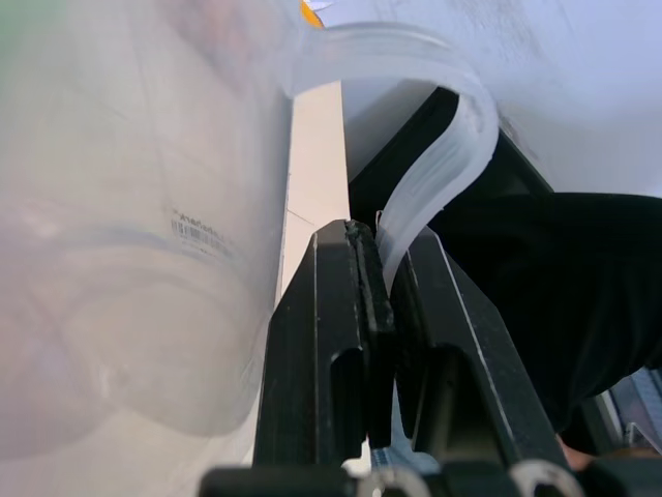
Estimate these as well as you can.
Question: depth from camera for the spot at <333, 263>
Give it in centimetres.
Answer: 6.7cm.

Question: What's the distance from my viewpoint to the spot at <352, 278>? Give it in centimetres.
Answer: 6.4cm.

Question: What's the z-distance of the spot at <361, 264> from the camera? Give it in centimetres.
Answer: 6.8cm.

Question: Give me the depth of the spot at <413, 428>. Give it in centimetres.
Answer: 6.3cm.

Question: Tell me how far into the scene the spot at <425, 396> sits, measured from the camera. Give it in centimetres.
Answer: 6.0cm.

Question: Give the depth of the spot at <333, 286> relative to the camera. Give it in centimetres.
Answer: 6.3cm.

Question: Compute the depth of the spot at <411, 262> in camera coordinates. Give it in centimetres.
Answer: 6.7cm.

